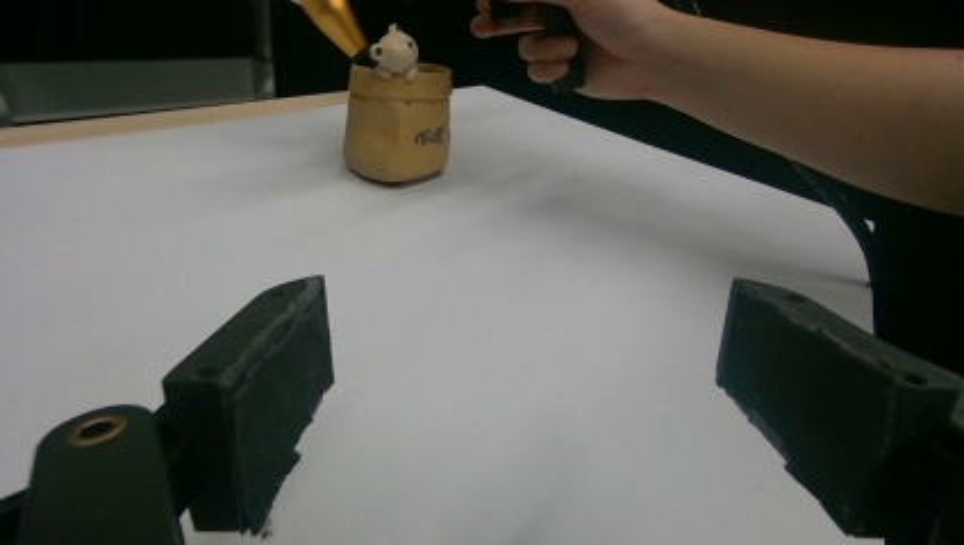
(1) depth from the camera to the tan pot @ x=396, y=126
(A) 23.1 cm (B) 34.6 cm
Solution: (B)
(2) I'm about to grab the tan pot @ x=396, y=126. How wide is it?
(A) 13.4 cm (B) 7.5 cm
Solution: (B)
